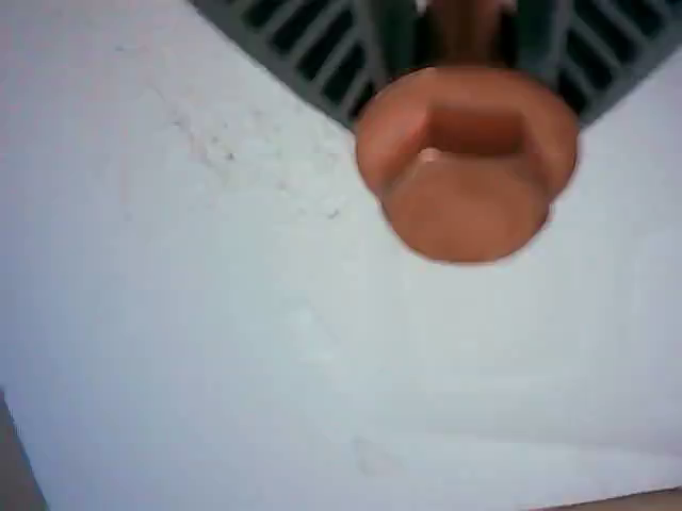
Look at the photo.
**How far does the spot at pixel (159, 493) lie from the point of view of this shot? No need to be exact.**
24 cm.

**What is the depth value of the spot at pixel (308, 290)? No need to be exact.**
28 cm.

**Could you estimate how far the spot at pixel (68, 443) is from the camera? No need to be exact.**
24 cm.

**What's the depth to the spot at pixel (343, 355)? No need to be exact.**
28 cm.

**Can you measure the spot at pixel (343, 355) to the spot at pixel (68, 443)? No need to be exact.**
14 cm.

